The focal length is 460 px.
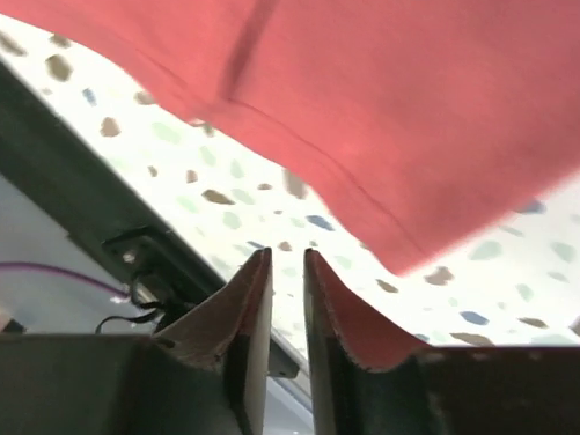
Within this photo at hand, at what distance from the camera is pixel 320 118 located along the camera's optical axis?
7.91 inches

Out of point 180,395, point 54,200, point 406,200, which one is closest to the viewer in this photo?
point 180,395

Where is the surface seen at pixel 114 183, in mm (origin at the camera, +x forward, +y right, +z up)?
(302, -117, 23)

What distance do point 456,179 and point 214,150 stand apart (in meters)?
0.124

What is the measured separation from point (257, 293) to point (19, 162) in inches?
11.57

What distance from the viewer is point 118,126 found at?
259mm

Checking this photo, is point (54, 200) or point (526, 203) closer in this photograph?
point (526, 203)

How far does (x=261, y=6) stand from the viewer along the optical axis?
0.171 m

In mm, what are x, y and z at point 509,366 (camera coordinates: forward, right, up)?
(33, 16, -11)

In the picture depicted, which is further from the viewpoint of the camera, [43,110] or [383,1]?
[43,110]

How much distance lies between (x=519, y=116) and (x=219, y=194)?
0.167 metres

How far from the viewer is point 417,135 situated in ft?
0.621

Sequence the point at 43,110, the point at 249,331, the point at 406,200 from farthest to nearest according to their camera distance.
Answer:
1. the point at 43,110
2. the point at 406,200
3. the point at 249,331

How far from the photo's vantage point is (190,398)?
4.7cm

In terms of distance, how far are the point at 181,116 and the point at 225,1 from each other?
7.2 cm

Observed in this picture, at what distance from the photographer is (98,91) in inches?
9.54

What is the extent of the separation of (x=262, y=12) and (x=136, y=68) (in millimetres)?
79

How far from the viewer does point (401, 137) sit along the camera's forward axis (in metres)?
0.193

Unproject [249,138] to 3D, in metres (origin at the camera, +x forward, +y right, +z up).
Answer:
(0.225, -0.020, 0.039)

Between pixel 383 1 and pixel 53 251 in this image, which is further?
pixel 53 251

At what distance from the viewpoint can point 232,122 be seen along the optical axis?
0.221 m

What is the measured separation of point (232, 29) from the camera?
182mm

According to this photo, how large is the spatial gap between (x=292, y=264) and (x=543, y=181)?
16.1 centimetres
